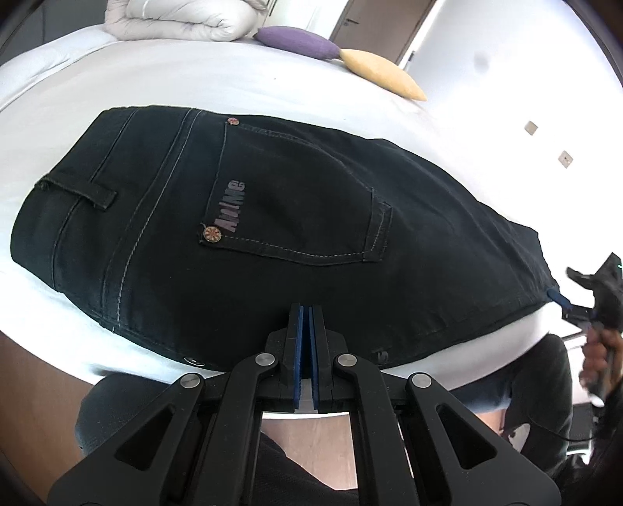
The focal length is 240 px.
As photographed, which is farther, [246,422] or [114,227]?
[114,227]

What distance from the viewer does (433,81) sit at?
1.55 metres

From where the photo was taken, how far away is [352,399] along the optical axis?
2.56 inches

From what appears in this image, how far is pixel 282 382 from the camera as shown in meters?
0.07

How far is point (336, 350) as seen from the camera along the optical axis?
0.09 metres

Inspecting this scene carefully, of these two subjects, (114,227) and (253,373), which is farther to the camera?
(114,227)

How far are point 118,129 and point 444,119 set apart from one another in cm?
216.1

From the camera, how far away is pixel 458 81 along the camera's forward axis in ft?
4.30

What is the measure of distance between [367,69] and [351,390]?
1.19m

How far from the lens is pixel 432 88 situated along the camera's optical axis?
1.59 m

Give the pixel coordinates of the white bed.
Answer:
(234, 86)

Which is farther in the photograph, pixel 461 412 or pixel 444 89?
pixel 444 89

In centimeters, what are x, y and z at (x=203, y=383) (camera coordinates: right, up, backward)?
(-3.4, -4.5, -6.5)

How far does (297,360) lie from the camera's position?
8.3cm

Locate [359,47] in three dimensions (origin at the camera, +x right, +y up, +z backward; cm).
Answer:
(62.8, 241.1, -202.3)

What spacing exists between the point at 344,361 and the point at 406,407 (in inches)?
1.13

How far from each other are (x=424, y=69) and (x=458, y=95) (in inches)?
22.64

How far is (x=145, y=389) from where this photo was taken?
8.9 cm
